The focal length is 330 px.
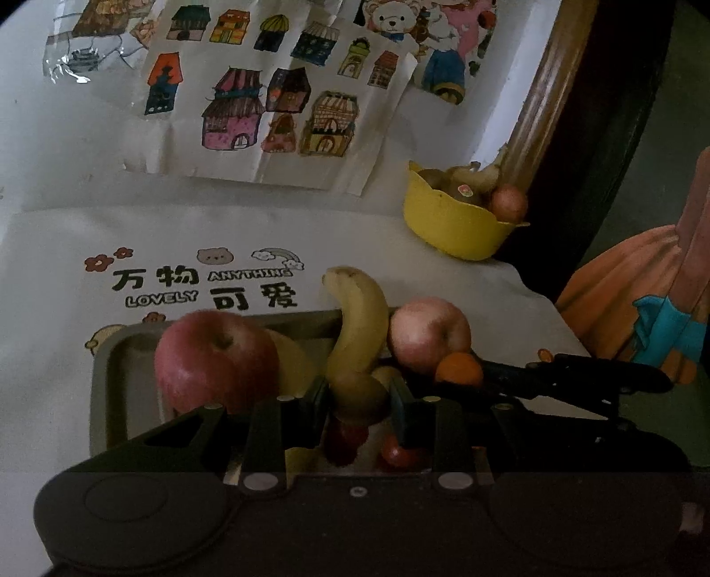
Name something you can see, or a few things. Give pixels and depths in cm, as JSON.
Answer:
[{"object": "yellow bowl", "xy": [453, 231], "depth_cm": 50.8}, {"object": "brown kiwi", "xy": [357, 394], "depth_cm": 13.3}, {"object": "grey metal tray", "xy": [107, 355], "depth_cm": 18.9}, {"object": "banana", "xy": [362, 320], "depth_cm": 27.6}]

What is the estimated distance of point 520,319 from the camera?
0.450 metres

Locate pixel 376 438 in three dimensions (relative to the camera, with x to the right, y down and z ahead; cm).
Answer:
(1.5, 9.9, 23.1)

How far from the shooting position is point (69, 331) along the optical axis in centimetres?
18.9

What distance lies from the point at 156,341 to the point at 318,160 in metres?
0.392

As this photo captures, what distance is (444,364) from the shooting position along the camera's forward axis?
24.0cm

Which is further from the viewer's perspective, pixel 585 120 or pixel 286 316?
pixel 585 120

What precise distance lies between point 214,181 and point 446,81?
0.447m

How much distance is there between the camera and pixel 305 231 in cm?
44.5

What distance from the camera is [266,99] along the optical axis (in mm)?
395

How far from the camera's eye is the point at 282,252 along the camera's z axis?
15.13 inches

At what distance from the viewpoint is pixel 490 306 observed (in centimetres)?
45.2

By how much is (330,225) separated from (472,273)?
0.237 m

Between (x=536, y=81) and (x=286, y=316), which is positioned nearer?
(x=286, y=316)

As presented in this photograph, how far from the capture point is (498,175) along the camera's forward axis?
50.2 centimetres

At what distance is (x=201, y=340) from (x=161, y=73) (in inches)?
14.70

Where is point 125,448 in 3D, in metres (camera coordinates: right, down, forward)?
(-0.057, 0.036, 0.062)

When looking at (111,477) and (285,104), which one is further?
(285,104)
